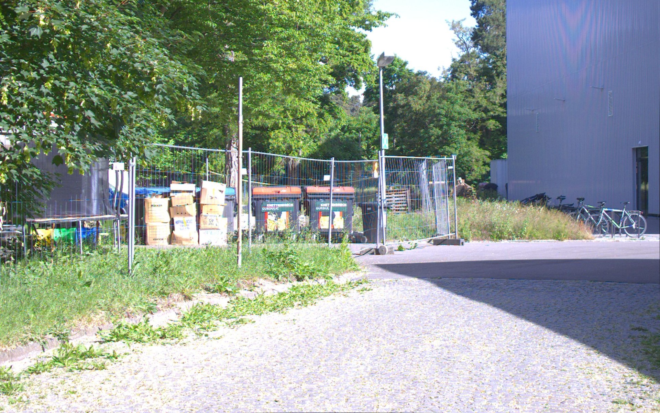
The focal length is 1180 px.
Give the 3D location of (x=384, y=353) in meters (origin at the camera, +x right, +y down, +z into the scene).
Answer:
(0.50, 1.32, 10.42)

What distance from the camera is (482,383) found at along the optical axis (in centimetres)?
876

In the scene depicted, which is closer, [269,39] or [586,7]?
[269,39]

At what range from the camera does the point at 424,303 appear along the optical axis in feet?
48.0

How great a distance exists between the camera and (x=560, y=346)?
1081 cm

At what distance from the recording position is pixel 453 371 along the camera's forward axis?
9331mm

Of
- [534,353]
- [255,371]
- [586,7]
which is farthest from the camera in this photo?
[586,7]

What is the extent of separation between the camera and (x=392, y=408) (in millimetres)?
7726

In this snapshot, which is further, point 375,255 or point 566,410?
point 375,255

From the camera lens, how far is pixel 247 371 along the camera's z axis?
942 cm

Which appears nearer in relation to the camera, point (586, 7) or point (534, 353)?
point (534, 353)

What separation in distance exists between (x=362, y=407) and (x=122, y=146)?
5733mm

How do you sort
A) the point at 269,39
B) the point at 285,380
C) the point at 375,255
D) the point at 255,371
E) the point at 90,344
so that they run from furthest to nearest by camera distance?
the point at 269,39
the point at 375,255
the point at 90,344
the point at 255,371
the point at 285,380

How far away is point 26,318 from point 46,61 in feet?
8.75

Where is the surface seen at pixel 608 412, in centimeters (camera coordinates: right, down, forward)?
(187, 139, 785)

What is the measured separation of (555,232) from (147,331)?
20833mm

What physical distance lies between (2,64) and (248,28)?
68.7ft

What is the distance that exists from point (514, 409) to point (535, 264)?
13460mm

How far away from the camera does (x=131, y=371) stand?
30.9ft

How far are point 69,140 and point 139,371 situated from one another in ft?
11.3

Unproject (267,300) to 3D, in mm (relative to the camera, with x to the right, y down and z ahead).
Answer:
(-770, 1249, 15073)

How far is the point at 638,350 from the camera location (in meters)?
10.8

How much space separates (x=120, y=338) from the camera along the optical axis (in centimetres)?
1123
